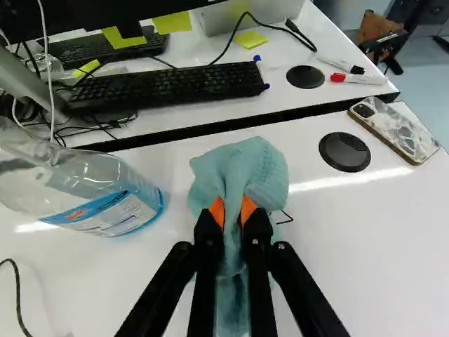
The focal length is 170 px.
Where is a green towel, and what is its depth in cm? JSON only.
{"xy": [248, 166], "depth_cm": 15.0}
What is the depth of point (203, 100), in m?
0.379
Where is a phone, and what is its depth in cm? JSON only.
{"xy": [407, 138], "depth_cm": 30.7}
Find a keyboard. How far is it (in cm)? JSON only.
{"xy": [159, 88], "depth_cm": 37.2}
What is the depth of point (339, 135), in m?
0.330
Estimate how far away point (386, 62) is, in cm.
160.6
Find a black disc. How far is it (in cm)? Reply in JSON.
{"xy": [302, 76], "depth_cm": 40.8}
